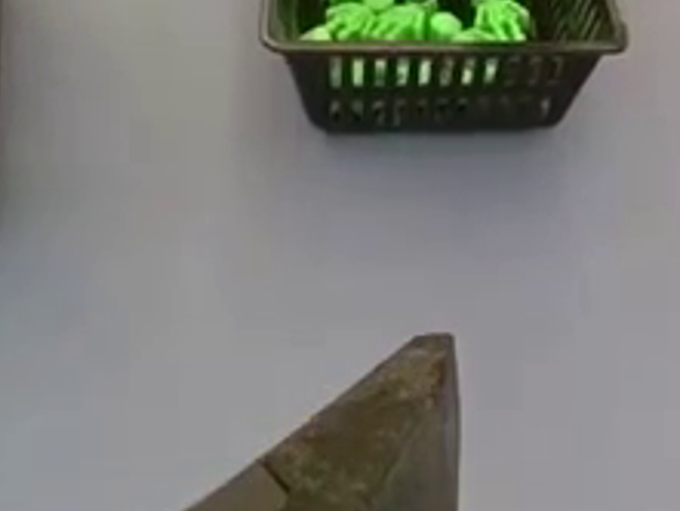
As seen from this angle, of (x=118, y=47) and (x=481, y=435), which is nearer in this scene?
(x=481, y=435)

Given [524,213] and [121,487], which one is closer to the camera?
[121,487]

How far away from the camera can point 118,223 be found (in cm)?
32.9

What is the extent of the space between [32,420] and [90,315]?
35 mm

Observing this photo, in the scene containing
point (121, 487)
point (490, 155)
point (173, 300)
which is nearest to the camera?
point (121, 487)

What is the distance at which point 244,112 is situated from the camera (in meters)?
0.355

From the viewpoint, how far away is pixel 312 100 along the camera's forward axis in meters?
0.327

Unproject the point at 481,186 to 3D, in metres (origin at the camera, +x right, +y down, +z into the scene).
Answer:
(0.048, -0.023, 0.335)

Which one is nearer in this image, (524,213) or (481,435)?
(481,435)

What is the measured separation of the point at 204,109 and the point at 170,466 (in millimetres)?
131

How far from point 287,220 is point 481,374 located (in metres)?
0.082

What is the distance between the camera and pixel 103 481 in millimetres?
280

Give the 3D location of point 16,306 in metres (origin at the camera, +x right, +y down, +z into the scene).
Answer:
(-0.092, 0.014, 0.312)

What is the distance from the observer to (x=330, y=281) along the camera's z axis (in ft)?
1.033

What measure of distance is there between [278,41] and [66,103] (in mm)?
98

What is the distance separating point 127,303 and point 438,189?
104 millimetres

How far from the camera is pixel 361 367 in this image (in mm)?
297

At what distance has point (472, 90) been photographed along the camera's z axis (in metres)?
0.323

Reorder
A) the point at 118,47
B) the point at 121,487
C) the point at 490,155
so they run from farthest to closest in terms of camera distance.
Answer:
the point at 118,47, the point at 490,155, the point at 121,487

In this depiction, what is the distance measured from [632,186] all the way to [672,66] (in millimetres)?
66

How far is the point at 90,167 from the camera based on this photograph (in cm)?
34.3

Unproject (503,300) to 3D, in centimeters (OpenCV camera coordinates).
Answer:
(5.1, 1.4, 30.9)

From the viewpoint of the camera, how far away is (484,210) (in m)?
0.329
